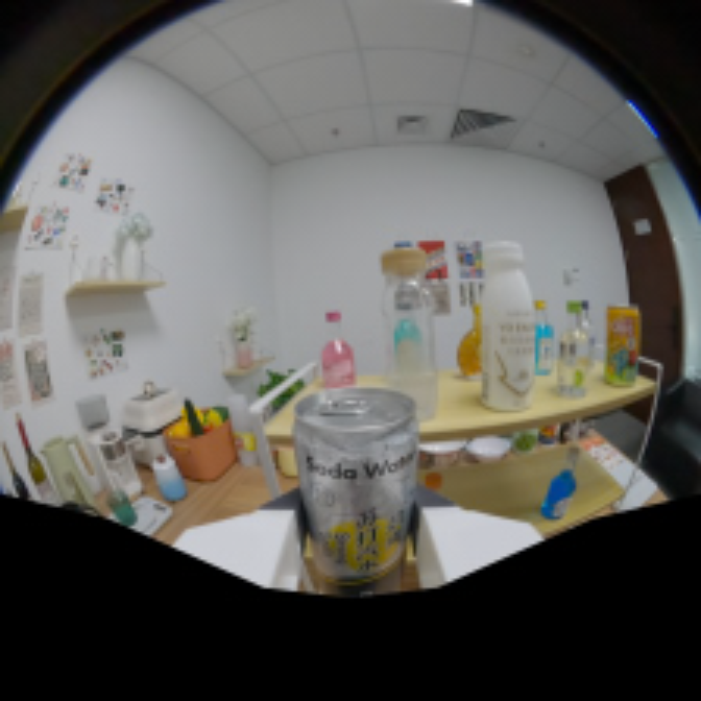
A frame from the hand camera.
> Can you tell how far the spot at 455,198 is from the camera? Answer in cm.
178.4 cm
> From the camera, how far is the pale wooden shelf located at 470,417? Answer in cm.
21.3 cm
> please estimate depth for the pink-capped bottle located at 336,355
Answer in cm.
33.2 cm
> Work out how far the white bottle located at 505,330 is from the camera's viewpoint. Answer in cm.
19.7 cm
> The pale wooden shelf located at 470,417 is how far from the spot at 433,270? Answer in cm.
188.2 cm
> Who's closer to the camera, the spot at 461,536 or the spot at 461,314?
the spot at 461,536
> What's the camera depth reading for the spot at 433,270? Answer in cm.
190.0 cm
